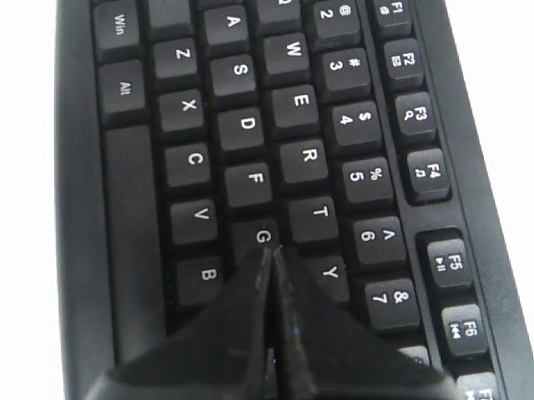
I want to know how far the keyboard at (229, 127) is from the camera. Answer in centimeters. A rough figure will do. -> about 14 cm
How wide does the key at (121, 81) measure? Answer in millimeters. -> about 16 mm
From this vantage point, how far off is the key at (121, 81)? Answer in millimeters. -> about 142 mm
